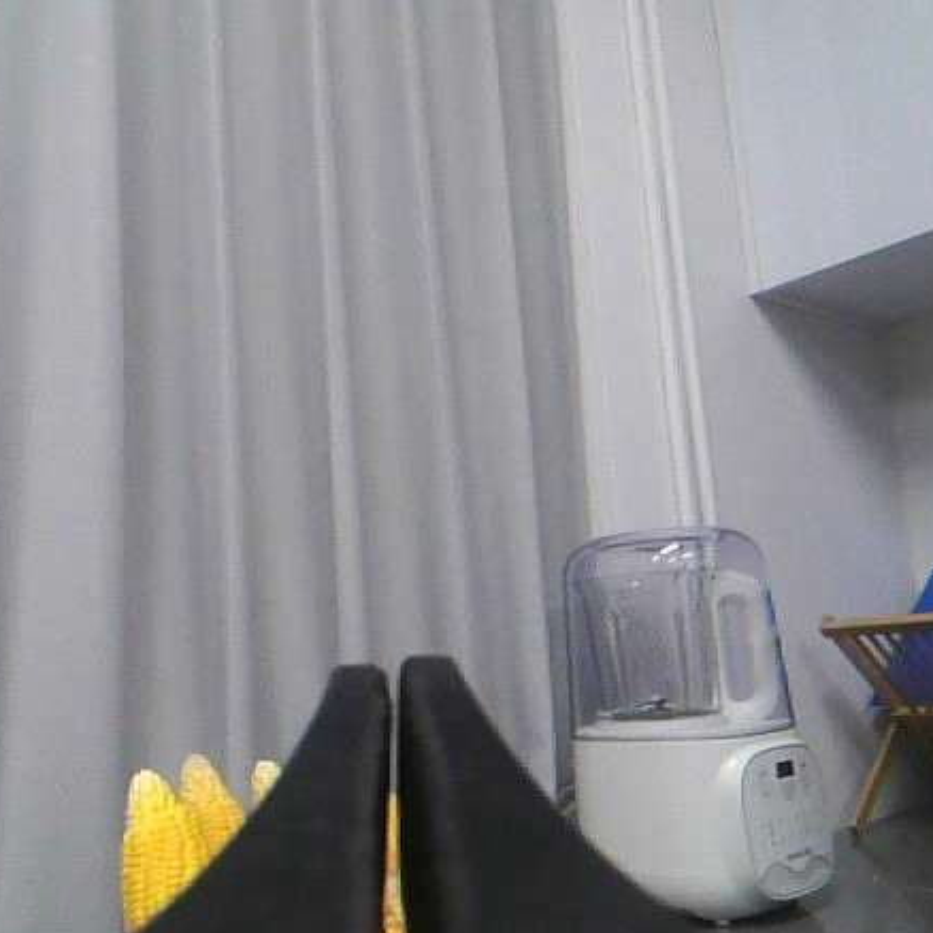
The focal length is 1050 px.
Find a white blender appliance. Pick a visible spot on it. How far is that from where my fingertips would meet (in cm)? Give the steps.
Where the fingertips would meet: at (391, 731), depth ≈ 12.0 cm
White blender appliance: at (699, 797), depth ≈ 97.1 cm
Ahead = object depth - fingertip depth = 97.1 - 12.0 = 85.1 cm
Right of the fingertips ≈ 28.4 cm
Down from the fingertips ≈ 27.2 cm
Straight-line distance = √(ahead² + right² + down²) = √(85.1² + 28.4² + 27.2²) = 93.7 cm
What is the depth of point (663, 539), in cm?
112.2
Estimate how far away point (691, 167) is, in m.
1.510
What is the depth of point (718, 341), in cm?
146.5
